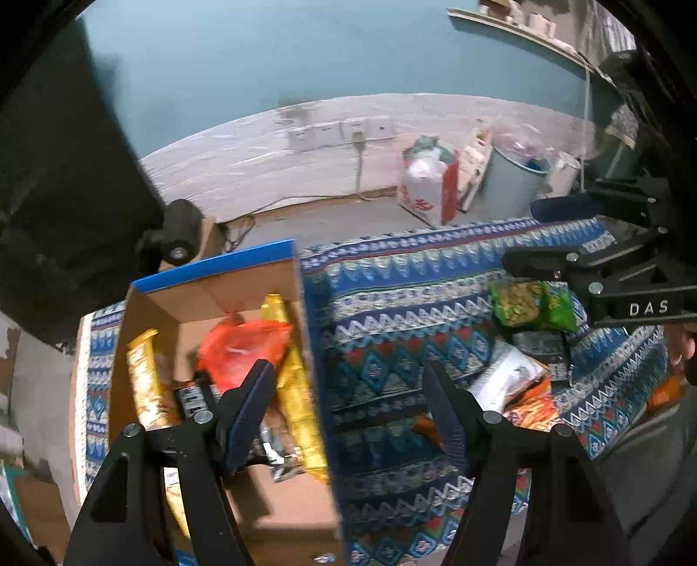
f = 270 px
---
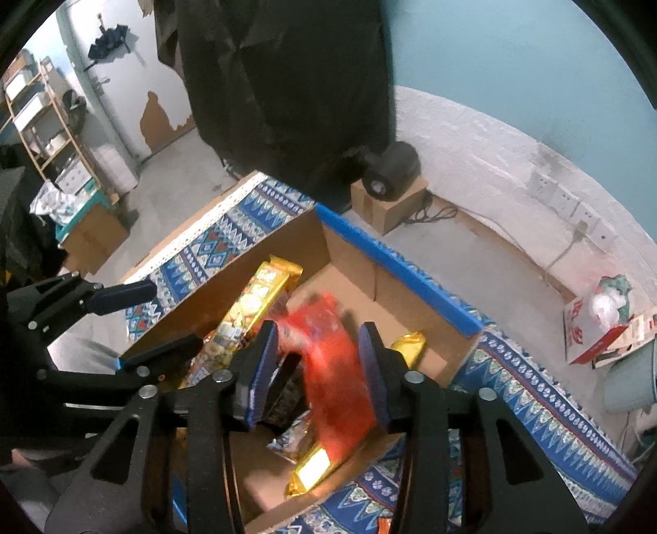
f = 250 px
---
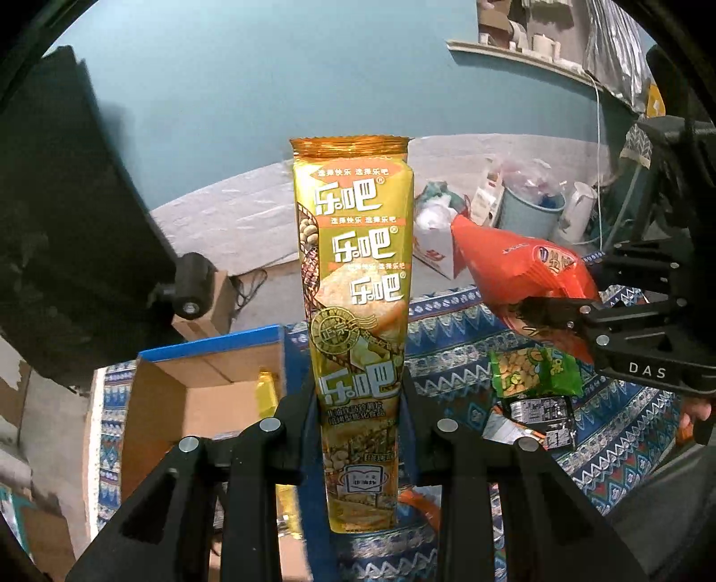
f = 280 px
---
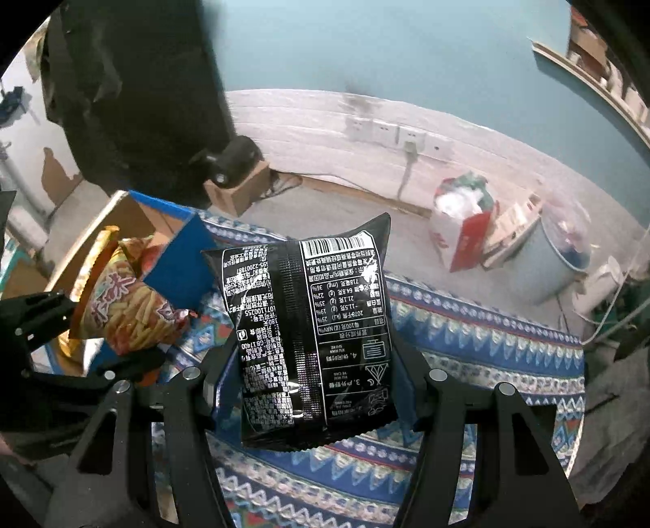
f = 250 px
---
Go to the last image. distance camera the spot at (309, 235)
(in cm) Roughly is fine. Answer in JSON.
{"estimate_cm": 88}
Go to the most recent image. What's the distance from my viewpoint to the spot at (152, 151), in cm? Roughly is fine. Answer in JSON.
{"estimate_cm": 65}
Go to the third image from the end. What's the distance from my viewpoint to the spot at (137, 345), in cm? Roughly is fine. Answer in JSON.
{"estimate_cm": 22}
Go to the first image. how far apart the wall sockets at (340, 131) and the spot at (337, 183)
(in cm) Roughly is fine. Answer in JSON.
{"estimate_cm": 21}
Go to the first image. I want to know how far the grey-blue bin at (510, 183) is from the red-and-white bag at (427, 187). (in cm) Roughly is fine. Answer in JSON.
{"estimate_cm": 34}
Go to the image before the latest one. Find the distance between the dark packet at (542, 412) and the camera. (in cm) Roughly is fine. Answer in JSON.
{"estimate_cm": 26}
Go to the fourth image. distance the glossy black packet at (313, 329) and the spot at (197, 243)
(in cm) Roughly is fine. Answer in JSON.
{"estimate_cm": 26}
